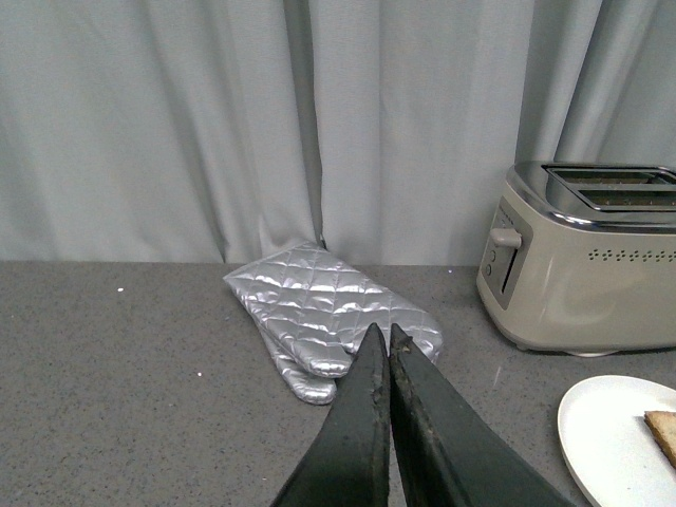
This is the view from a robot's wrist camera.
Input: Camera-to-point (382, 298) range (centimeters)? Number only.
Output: 52.0
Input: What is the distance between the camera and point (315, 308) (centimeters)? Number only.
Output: 51.6
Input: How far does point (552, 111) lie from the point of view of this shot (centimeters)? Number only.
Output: 53.1
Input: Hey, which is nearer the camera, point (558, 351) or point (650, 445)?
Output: point (650, 445)
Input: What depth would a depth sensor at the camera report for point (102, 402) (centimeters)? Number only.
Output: 42.5
